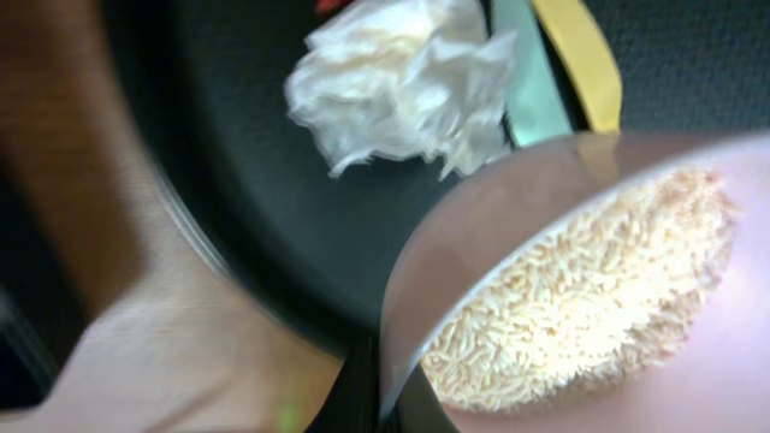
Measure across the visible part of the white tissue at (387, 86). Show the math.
Physical span ≈ 7.6 cm
Endpoints: (286, 85), (503, 89)
Apparent span = √((503 - 286)² + (89 - 85)²) = 217 px
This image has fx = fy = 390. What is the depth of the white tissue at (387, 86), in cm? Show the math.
Distance = focal length · physical span / apparent span = 390 · 7.6 / 217 = 13.7 cm
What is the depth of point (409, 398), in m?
0.063
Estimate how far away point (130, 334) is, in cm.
21.3
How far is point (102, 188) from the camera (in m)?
0.176
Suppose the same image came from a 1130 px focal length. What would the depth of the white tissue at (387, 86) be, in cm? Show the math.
Distance = focal length · physical span / apparent span = 1130 · 7.6 / 217 = 39.6 cm
